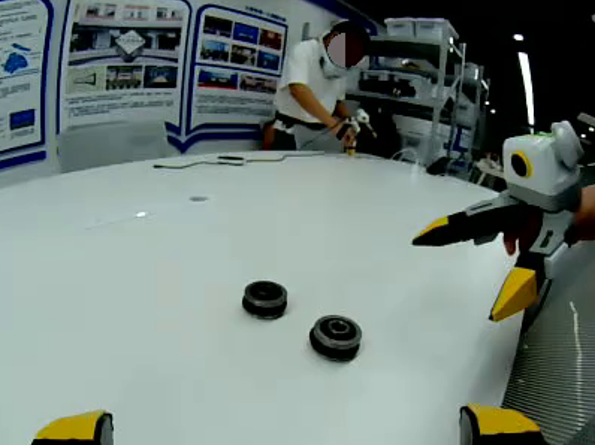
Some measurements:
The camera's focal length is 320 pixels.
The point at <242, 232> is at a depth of 49 cm.
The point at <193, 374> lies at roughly 21 cm from the camera.
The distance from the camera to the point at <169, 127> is 225 cm.
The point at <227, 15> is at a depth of 220 cm.
